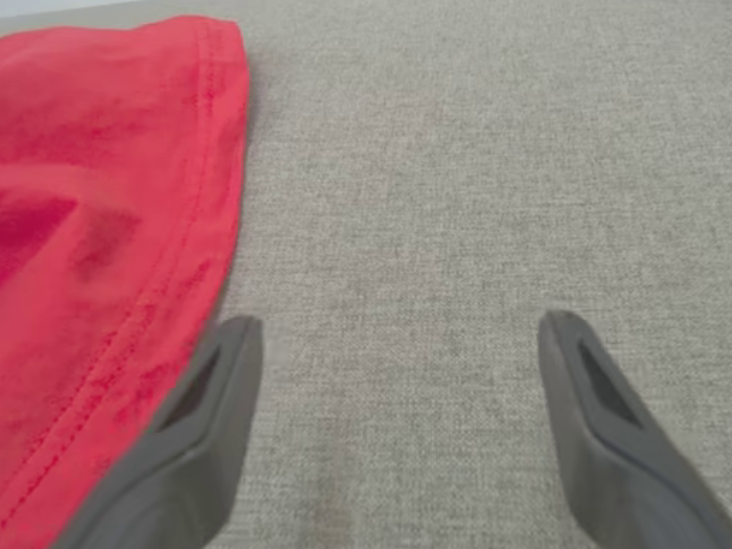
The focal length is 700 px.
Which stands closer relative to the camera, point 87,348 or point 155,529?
point 155,529

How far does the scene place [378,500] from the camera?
14.1 cm

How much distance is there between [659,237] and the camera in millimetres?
174

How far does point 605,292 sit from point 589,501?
8.9 centimetres

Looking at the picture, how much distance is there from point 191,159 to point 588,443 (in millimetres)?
163

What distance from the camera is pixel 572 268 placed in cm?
17.2

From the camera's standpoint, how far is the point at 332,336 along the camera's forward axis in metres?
0.17

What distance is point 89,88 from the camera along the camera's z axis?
0.22 metres

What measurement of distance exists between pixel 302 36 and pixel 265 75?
0.04 m

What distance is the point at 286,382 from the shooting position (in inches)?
6.46

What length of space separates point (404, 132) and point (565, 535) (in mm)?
140

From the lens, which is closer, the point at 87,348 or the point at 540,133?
the point at 87,348

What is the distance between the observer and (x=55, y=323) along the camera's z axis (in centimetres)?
15.8

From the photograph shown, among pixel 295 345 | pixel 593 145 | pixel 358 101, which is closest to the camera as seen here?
pixel 295 345

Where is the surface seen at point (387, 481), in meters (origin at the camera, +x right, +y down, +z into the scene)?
(0.005, 0.042, 0.143)

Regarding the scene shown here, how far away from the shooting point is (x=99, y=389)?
15.3cm

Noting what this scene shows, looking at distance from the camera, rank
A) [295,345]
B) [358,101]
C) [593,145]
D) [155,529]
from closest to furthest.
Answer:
[155,529], [295,345], [593,145], [358,101]

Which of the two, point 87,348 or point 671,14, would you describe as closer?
point 87,348

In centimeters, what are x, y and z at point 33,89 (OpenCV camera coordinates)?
(-9.8, -5.5, 21.1)

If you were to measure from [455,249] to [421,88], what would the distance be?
88mm

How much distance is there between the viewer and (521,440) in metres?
0.14

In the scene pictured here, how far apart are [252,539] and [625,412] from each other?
8.4 centimetres

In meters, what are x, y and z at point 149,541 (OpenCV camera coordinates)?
(-0.022, 0.027, 0.072)
